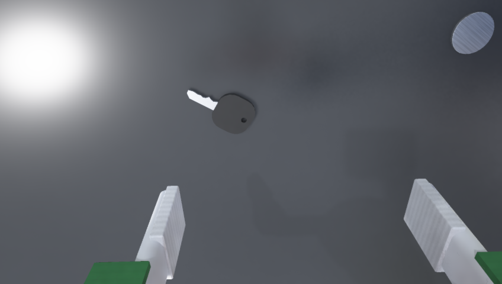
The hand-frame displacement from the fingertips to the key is 1 in left, 0 in up and 4 in forward.
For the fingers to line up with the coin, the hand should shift 5 in right.
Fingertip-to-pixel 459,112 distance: 6 in.
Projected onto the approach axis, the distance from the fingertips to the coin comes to 4 in.
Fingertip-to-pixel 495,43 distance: 7 in.
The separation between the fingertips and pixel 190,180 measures 5 in.
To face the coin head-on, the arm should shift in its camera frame up.
